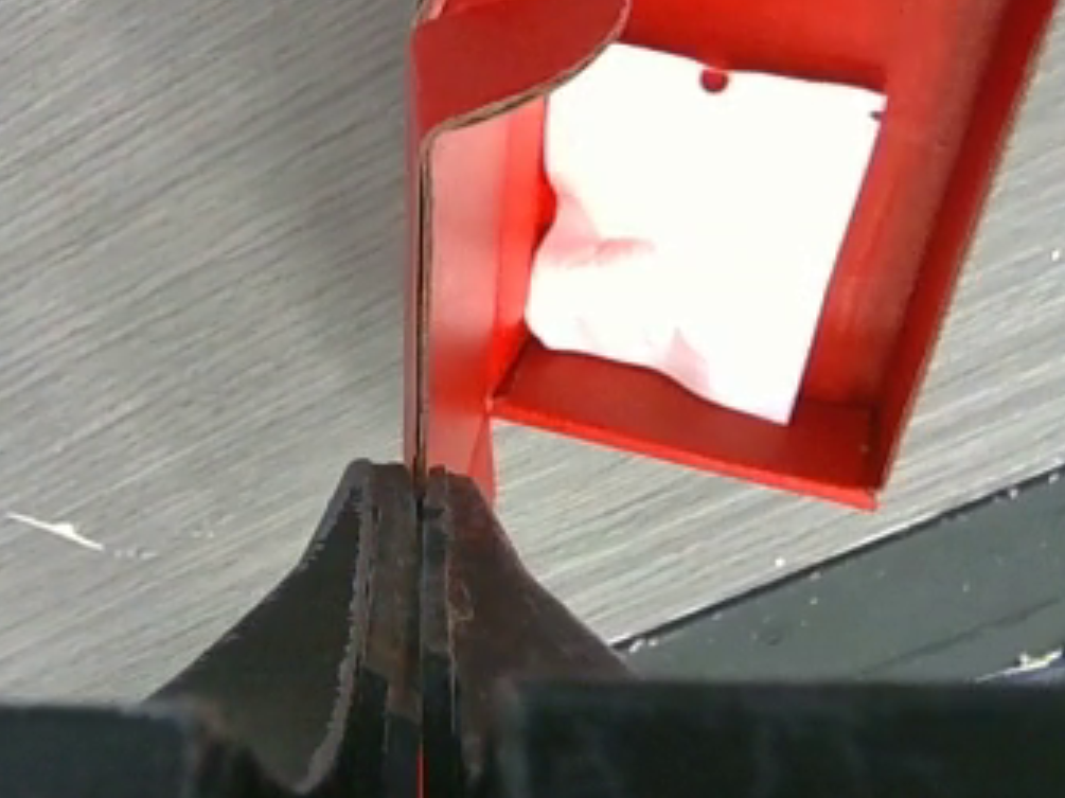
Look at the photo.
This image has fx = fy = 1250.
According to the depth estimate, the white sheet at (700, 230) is 9.4 inches from the camera.
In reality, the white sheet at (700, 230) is 2.2 inches wide.
